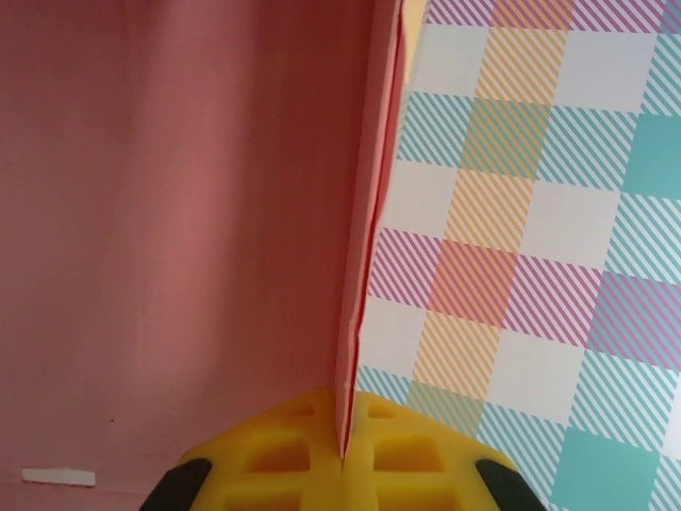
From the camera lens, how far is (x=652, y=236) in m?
0.442

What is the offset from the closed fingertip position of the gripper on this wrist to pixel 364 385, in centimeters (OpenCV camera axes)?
(3.5, 12.7, 43.3)

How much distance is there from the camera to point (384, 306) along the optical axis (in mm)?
524

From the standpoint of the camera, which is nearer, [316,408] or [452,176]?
[316,408]

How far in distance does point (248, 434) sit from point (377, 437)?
2.2 cm

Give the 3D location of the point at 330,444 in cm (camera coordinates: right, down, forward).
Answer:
(-0.1, 3.1, 6.8)

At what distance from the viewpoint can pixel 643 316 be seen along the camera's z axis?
441 mm

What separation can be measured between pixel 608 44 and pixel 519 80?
0.315 ft

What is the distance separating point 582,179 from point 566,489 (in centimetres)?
34.3

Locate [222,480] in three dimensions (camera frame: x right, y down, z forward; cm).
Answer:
(-1.6, 3.1, 5.8)

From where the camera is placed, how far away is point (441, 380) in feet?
1.640

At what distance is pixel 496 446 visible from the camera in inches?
18.83

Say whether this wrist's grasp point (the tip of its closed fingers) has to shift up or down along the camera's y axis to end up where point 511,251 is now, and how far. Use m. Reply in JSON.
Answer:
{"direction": "up", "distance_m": 0.041}

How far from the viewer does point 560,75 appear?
0.475 meters

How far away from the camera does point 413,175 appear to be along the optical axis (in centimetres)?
52.0

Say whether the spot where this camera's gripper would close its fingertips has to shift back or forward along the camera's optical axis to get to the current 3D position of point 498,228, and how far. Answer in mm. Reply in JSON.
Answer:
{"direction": "forward", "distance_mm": 395}

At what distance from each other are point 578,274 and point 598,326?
6.0 cm

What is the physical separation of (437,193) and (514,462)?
0.324m

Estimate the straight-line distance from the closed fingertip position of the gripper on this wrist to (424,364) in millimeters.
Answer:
437

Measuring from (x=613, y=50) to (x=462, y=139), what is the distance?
184 mm

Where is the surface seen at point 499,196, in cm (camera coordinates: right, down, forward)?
(19.2, -7.1, 48.9)

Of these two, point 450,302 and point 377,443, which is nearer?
point 377,443

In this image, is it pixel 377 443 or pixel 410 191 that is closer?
pixel 377 443

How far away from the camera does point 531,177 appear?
1.573 feet

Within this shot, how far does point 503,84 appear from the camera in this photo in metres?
0.492
